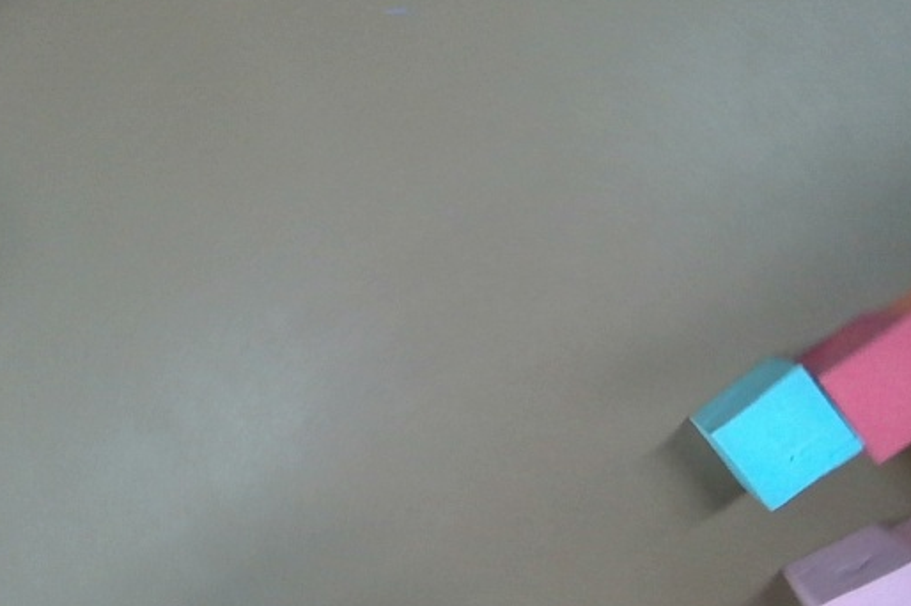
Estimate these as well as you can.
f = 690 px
1. Verify: width of the light blue block > 0.09 m?
No
2. Camera-to-light blue block range? (Unit: m) Tell me briefly.
About 0.384 m.
